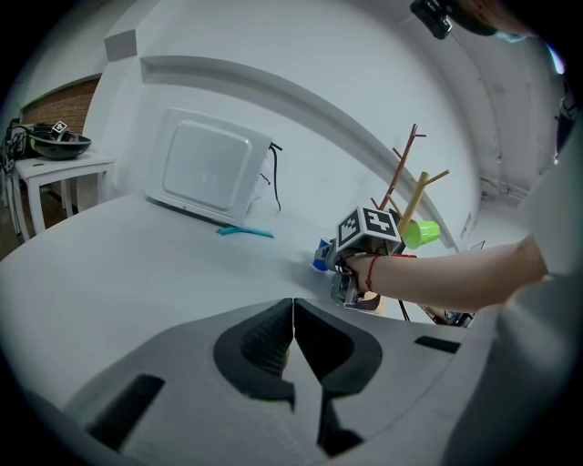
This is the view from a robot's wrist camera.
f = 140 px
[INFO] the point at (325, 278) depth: 33.8 cm
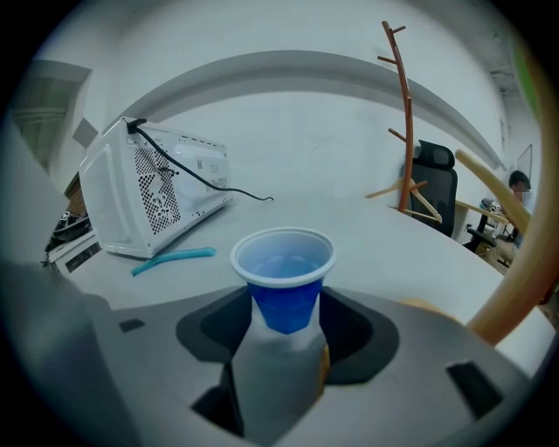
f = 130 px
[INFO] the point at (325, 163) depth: 66.6 cm
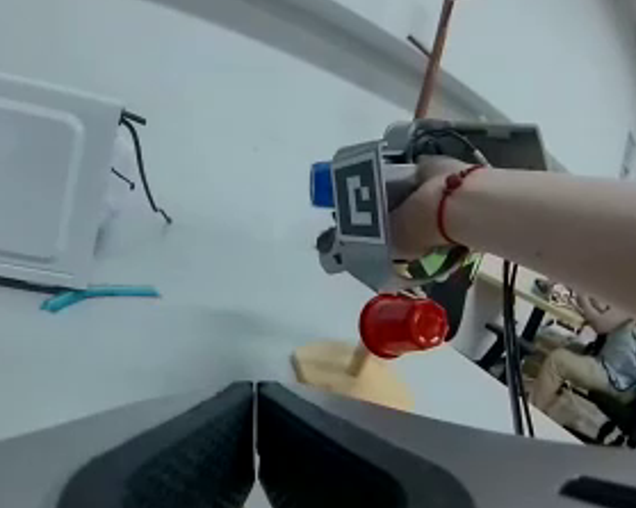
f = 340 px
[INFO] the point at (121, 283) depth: 46.0 cm
